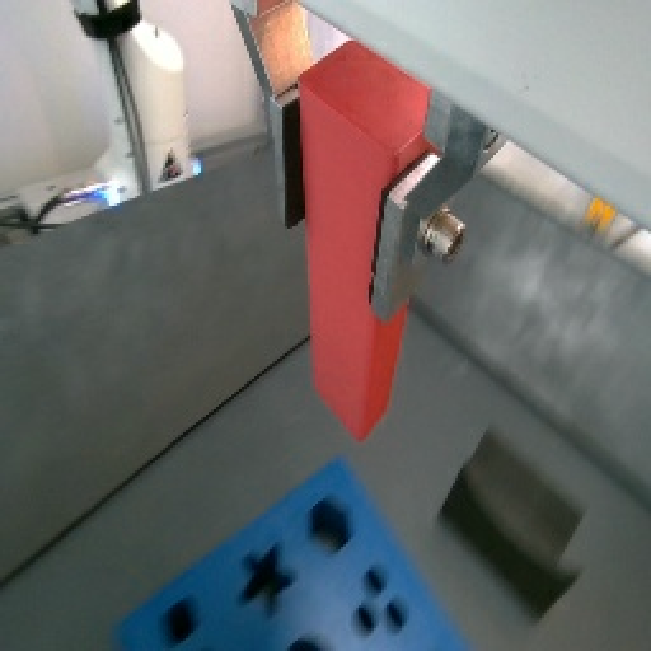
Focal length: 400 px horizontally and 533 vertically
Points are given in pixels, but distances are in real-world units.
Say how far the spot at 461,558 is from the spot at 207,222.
41.4 cm
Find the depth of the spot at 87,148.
82.0 cm
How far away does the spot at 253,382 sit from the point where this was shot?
52.9 cm
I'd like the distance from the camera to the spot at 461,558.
42.8 cm
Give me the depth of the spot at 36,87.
71.8 cm
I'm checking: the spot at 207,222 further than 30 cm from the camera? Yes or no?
Yes
